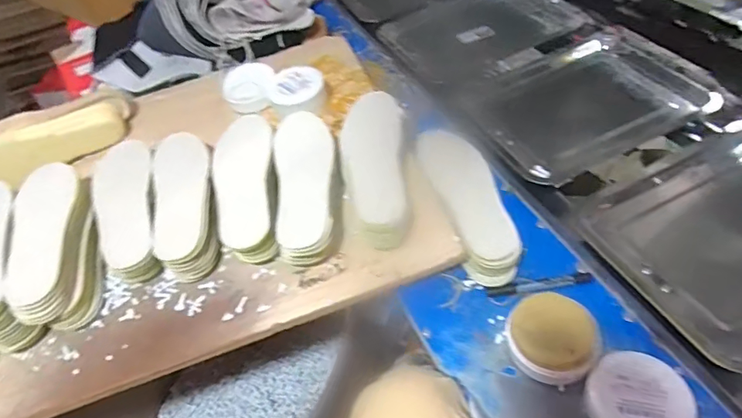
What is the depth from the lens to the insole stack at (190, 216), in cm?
70.3
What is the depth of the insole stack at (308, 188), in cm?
68.8
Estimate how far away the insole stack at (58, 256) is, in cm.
66.6
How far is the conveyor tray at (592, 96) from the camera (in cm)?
80.3
